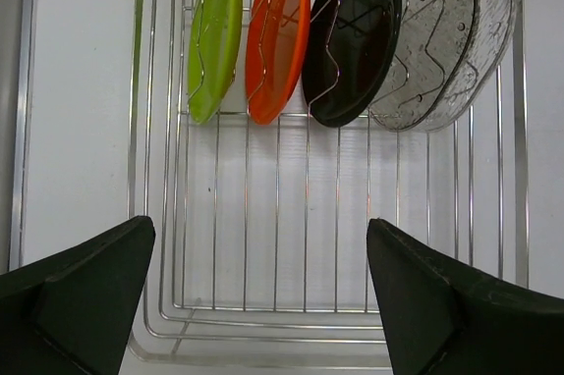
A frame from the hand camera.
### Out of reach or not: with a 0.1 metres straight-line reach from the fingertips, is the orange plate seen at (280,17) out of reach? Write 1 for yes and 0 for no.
1

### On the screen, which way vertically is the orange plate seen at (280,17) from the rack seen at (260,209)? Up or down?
up

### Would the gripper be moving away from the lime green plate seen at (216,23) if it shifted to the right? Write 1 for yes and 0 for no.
1

